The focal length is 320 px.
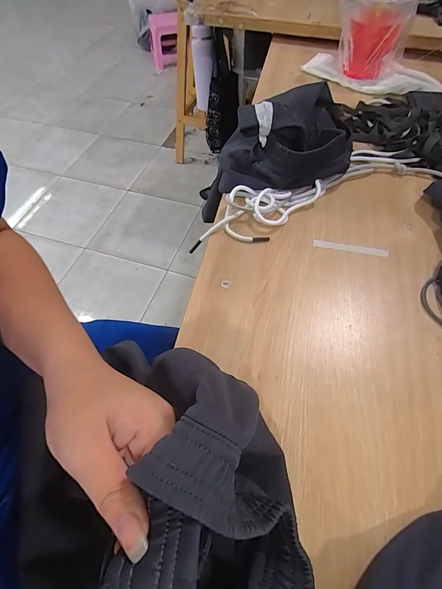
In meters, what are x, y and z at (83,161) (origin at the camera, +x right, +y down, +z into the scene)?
(-0.775, -0.752, 1.789)

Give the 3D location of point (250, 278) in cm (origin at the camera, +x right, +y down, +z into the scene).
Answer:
(3.8, -2.2, 40.9)

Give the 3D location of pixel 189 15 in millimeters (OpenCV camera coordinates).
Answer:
(-80, -710, 788)

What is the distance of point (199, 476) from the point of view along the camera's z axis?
152mm

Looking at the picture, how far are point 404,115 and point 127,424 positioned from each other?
0.62 meters

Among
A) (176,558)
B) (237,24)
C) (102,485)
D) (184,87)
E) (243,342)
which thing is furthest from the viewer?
(184,87)

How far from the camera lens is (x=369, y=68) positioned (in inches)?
25.52

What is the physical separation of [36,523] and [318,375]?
0.952 feet

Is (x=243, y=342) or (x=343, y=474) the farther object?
(x=243, y=342)

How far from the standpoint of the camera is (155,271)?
54.18 inches

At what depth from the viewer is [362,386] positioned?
13.19 inches

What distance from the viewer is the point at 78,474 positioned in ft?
0.56

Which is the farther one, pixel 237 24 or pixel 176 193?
pixel 176 193

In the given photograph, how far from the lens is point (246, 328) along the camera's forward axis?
37.6 cm

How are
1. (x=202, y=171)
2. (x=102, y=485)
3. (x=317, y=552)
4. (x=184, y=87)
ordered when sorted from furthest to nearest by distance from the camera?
(x=202, y=171)
(x=184, y=87)
(x=317, y=552)
(x=102, y=485)

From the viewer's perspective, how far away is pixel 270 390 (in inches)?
13.28

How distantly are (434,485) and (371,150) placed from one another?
489 mm

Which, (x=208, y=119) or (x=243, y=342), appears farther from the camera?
(x=208, y=119)

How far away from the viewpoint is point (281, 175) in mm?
460

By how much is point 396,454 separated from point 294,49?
0.89 m

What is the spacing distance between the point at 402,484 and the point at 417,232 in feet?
1.05

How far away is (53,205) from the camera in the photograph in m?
1.58

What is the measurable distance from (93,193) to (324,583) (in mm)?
1754
